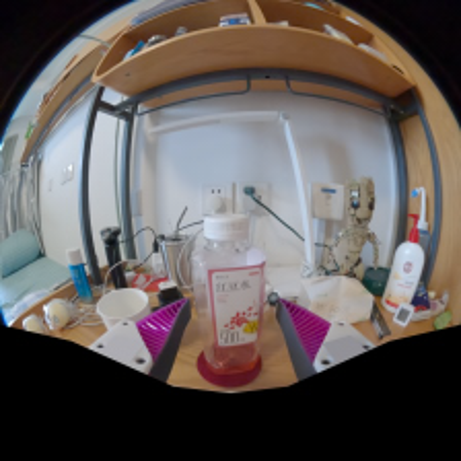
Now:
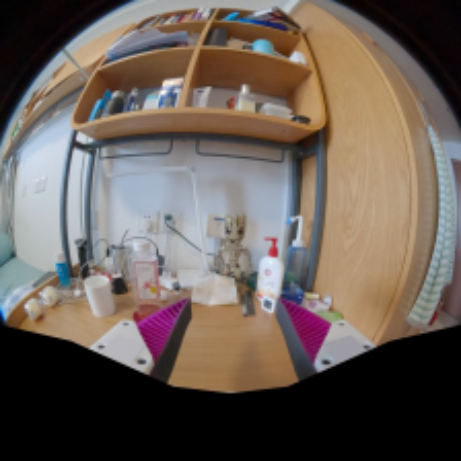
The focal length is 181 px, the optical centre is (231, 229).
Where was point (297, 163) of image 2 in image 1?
[395, 125]
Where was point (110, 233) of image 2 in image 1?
[159, 219]
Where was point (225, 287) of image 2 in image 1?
[356, 295]
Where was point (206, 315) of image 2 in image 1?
hidden
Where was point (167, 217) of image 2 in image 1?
[249, 190]
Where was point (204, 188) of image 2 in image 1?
[299, 148]
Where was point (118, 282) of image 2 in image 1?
[170, 295]
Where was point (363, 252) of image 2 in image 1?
out of view
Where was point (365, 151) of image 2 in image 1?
out of view
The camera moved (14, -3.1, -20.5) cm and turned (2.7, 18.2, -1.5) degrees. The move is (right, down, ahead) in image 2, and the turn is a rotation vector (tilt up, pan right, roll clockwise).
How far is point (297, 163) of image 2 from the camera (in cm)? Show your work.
In image 1: (395, 125)
Lens distortion: too large to triangulate
Estimated depth ≈ 62.9 cm
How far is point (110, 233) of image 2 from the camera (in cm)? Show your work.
In image 1: (159, 219)
Lens distortion: too large to triangulate
Estimated depth ≈ 61.5 cm
